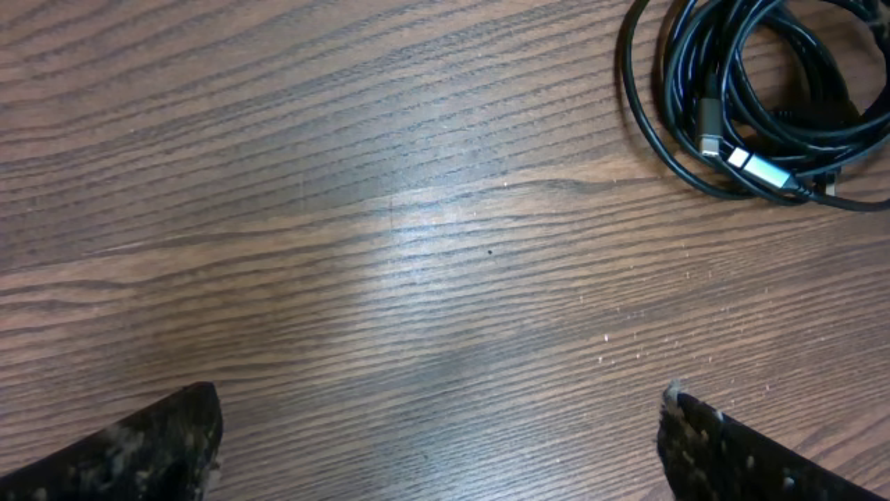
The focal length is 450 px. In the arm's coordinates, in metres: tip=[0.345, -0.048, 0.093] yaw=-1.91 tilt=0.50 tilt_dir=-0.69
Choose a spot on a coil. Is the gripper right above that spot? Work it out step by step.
Coil: pixel (758, 105)
Spot straight below the gripper: (398, 332)
Error right in the image ~ 0.160 m
Error up in the image ~ 0.104 m
Image right, in the arm's axes = (cos(yaw), sin(yaw)) = (cos(-1.91), sin(-1.91)) = (-0.333, -0.943)
Image up, in the arm's axes = (-sin(yaw), cos(yaw)) = (0.943, -0.333)
Move = error right * image right + error up * image up = 0.160 * (-0.333, -0.943) + 0.104 * (0.943, -0.333) = (0.045, -0.186) m
New position = tip + move = (0.345, -0.048) + (0.045, -0.186) = (0.390, -0.234) m
Length of the move = sqrt(0.045**2 + (-0.186)**2) = 0.191 m
Lined up (within 0.02 m)? 0.191 >= 0.02, so no
